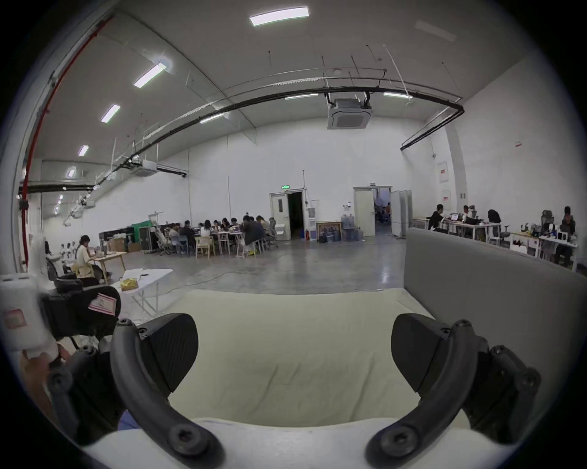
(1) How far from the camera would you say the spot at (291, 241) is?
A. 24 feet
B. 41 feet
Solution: A
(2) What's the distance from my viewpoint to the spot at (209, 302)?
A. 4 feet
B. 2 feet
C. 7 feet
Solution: A
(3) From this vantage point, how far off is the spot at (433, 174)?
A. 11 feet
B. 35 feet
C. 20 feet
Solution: C
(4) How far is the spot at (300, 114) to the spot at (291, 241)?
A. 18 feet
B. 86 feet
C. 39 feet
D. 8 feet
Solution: A
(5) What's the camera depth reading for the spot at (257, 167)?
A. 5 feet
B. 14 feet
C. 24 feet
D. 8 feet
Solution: C
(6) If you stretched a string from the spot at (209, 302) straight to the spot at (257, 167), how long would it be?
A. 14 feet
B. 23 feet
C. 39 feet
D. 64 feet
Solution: B
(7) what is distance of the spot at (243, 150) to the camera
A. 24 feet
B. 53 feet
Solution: A
